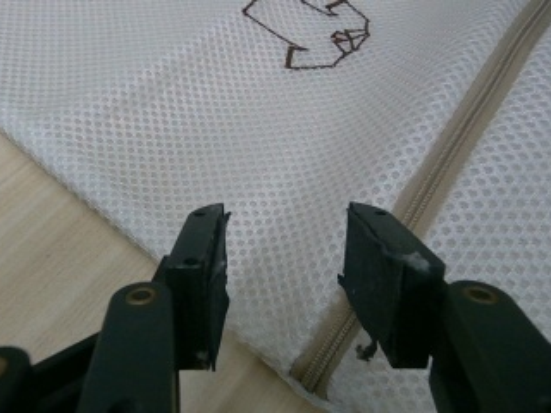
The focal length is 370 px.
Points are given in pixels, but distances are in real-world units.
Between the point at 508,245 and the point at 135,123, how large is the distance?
158 mm

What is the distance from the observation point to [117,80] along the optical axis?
0.169 m

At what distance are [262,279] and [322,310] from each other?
2.5cm

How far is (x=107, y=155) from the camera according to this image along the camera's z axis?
154mm

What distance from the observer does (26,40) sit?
0.577ft

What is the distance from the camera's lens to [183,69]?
17.5 cm

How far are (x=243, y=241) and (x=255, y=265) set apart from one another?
1.1 cm

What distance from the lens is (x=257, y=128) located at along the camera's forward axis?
0.168 m

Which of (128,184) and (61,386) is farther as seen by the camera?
(128,184)

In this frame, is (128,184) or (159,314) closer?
(159,314)

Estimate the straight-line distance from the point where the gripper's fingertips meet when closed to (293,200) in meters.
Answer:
0.041

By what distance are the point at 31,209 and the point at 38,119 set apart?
0.140 ft

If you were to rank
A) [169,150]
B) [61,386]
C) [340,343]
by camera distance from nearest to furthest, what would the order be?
1. [61,386]
2. [340,343]
3. [169,150]

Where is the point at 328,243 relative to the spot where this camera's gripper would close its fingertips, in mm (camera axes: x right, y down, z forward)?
(15, 7, 24)

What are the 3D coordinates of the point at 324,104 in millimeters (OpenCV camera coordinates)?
(23, -48, 177)

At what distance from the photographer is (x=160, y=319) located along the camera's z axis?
6.1 centimetres

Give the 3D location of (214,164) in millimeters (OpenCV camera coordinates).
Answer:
(-26, -18, 158)

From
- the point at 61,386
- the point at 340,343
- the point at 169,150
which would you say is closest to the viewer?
the point at 61,386

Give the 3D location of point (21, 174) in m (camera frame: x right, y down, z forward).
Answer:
(-0.104, -0.013, 0.146)

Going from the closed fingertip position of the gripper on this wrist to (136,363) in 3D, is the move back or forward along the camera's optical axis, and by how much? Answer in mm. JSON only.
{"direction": "back", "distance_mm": 61}

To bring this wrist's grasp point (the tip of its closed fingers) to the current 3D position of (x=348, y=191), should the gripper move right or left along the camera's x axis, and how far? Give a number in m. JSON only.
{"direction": "right", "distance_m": 0.025}

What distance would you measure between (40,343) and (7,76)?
124 millimetres

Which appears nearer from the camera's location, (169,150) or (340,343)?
(340,343)

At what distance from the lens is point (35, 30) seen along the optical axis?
0.180 metres

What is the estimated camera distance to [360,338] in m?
0.118

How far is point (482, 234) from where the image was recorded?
142 mm

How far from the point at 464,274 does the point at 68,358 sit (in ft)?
0.400
